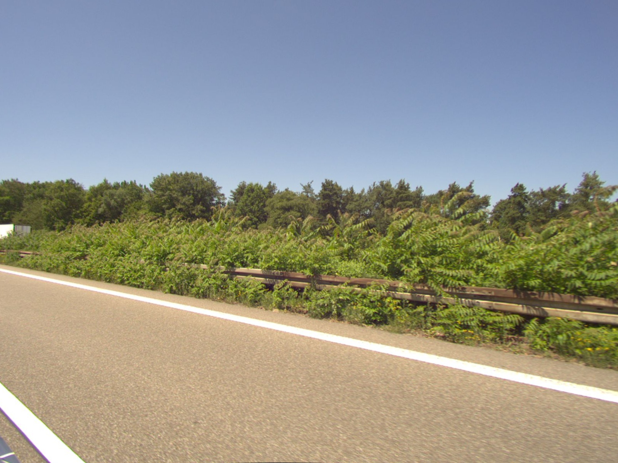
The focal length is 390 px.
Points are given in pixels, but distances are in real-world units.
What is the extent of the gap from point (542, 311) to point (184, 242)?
28.5ft

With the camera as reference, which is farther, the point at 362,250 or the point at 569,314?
the point at 362,250

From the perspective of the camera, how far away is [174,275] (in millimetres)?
10040

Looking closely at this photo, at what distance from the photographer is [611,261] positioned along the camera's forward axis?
5163mm

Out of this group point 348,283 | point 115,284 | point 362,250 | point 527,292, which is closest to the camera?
point 527,292

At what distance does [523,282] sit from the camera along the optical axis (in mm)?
5620

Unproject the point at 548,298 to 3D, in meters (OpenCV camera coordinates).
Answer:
(3.12, 0.85, 5.29)

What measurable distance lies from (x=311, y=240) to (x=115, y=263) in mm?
7287

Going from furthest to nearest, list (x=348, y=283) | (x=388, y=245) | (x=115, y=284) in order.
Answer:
1. (x=115, y=284)
2. (x=388, y=245)
3. (x=348, y=283)

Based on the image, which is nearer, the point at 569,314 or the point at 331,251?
the point at 569,314

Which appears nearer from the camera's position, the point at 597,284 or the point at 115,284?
the point at 597,284

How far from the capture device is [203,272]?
947 cm

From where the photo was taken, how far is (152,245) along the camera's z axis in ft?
36.9

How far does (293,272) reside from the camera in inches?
312

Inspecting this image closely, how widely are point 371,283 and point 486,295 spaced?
5.60 feet

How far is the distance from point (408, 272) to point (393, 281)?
2.56 ft

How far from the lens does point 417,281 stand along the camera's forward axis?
20.8 ft

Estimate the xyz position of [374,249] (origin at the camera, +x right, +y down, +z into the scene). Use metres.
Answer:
(1.35, 0.37, 8.21)

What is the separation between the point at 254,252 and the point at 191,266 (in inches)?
68.0

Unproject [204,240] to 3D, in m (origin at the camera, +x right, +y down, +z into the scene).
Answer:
(-2.92, 0.25, 10.56)

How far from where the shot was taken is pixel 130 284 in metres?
11.1

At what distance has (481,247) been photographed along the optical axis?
6543mm

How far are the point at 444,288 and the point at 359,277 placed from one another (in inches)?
56.8
